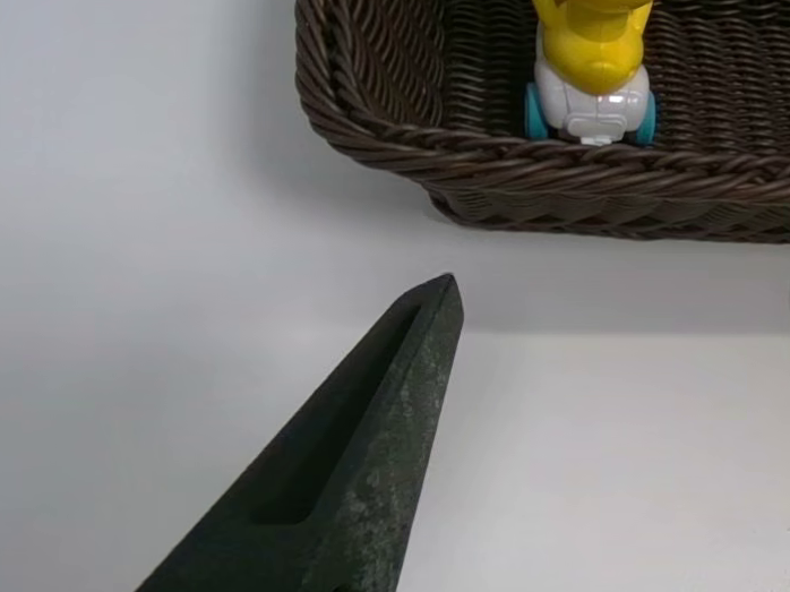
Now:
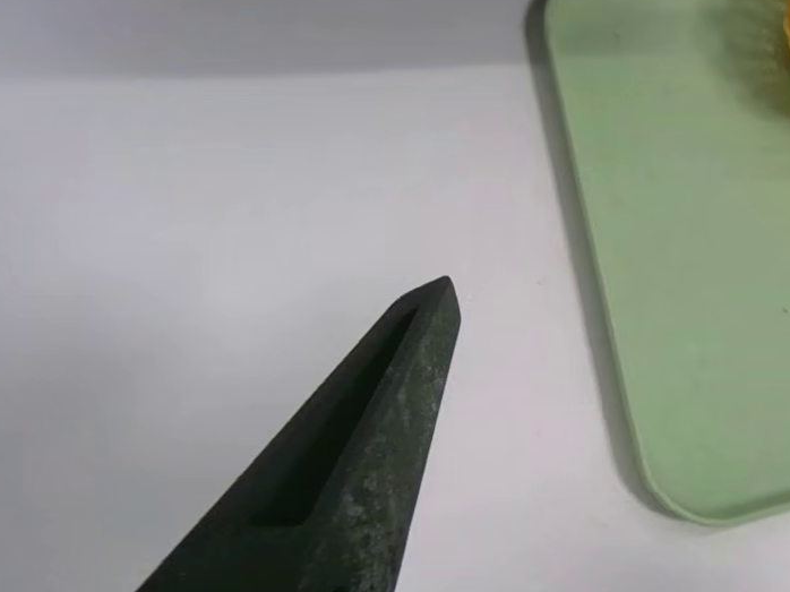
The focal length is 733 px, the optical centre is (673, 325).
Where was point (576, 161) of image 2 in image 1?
out of view
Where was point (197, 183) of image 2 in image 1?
[480, 439]
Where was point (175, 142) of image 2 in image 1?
[467, 394]
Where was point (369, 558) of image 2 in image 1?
on the gripper
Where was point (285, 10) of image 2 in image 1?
[577, 267]
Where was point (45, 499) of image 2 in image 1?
out of view
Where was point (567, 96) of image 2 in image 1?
out of view
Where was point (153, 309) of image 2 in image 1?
[425, 571]
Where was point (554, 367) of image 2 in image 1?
out of view
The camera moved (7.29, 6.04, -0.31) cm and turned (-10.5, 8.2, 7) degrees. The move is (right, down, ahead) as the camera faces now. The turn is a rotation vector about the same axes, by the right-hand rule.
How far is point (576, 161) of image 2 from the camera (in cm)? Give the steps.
Match in image 1: out of view, so can't triangulate
Depth by eye ≈ 32.7 cm
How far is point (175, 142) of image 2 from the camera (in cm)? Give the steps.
Match in image 1: (467, 394)
Lens distortion: small
With the camera's turn undone = (467, 394) rotated by (10.5, -8.2, -7) degrees = (352, 292)
Disparity in x = 352 − 175 = 177 px
Pixels from centre = 352 − 673 = -321 px
Depth = (focal length × move right − pixels from centre × move ahead) ÷ disparity = (733 × 7.29 − (-321) × (-0.31)) ÷ 177 = (5343.57 − 99.51) ÷ 177 = 5244.06 ÷ 177 = 29.6 cm
